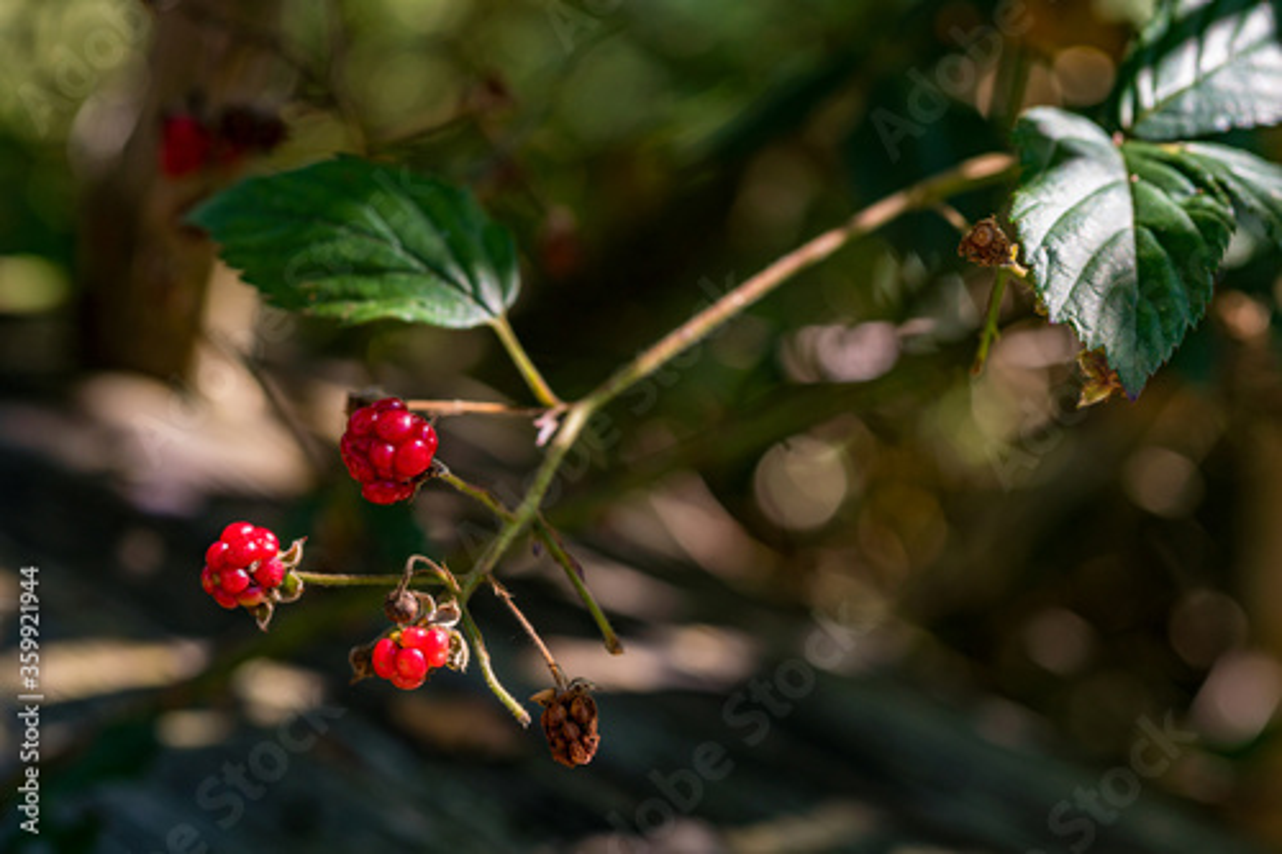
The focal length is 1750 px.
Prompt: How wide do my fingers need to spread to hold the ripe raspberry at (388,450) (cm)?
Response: 1.1 cm.

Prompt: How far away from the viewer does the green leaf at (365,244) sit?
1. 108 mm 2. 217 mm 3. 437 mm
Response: 2

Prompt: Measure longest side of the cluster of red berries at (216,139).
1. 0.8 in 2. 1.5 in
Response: 1

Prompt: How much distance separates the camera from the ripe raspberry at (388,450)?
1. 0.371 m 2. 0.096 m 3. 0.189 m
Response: 3

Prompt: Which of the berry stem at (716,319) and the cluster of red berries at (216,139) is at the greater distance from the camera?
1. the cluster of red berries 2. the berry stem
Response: 1

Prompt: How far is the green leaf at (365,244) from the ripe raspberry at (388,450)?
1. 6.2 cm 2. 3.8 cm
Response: 2

